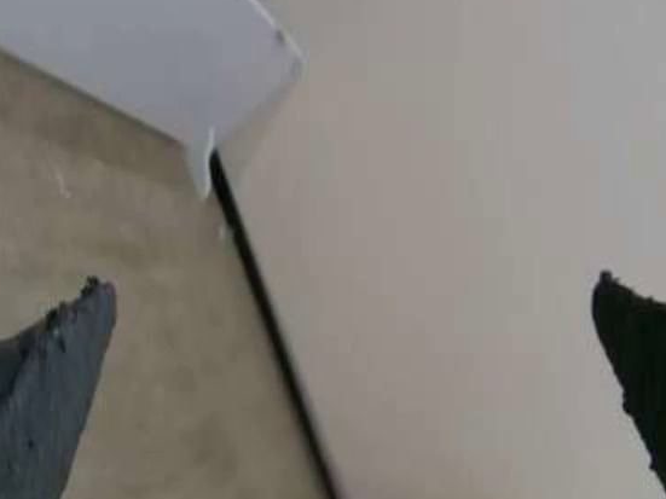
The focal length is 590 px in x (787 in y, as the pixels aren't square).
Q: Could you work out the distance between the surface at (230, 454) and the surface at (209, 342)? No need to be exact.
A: about 23cm
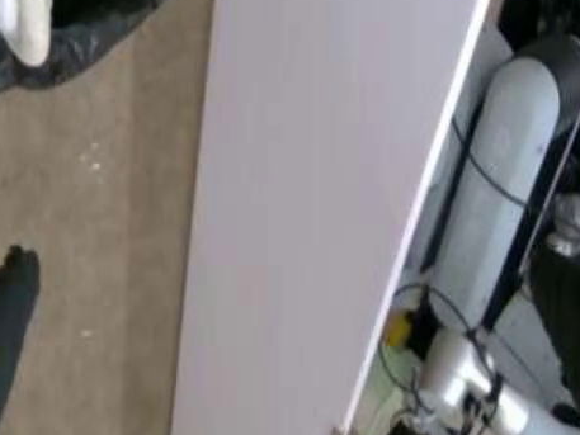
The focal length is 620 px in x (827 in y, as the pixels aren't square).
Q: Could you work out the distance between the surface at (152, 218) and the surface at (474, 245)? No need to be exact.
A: about 72cm
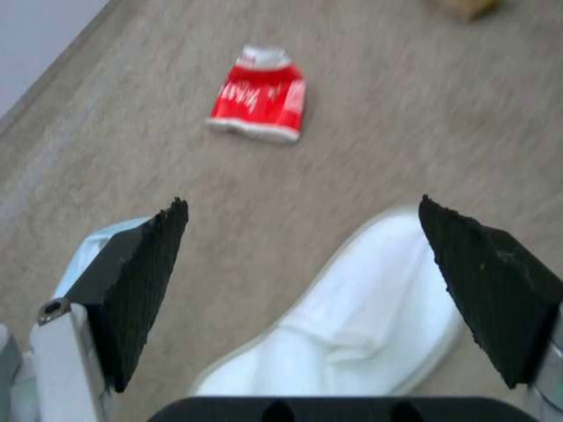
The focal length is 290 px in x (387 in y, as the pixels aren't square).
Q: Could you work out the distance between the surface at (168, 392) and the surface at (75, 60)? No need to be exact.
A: about 78cm
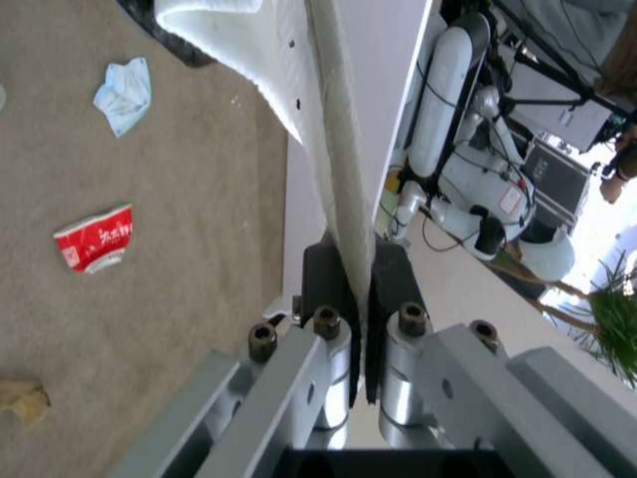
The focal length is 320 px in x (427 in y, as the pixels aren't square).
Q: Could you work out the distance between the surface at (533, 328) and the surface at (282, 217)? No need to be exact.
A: about 175cm
